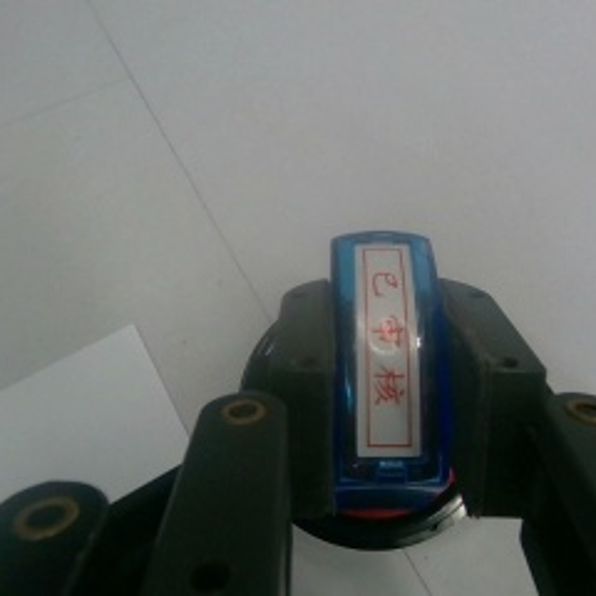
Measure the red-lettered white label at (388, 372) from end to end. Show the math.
Real size ≈ 3.3 cm
Opposite edges: (385, 246), (390, 455)
Size in pixels = √((390 - 385)² + (455 - 246)²) = 209 px
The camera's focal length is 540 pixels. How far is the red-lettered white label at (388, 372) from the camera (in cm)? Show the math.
Distance = focal length · real size / size in pixels = 540 · 3.3 / 209 = 8.5 cm
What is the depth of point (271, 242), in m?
0.17
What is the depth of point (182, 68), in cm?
20.3
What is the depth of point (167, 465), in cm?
14.5
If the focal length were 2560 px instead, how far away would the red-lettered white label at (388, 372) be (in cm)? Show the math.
Distance = focal length · real size / size in pixels = 2560 · 3.3 / 209 = 40.4 cm
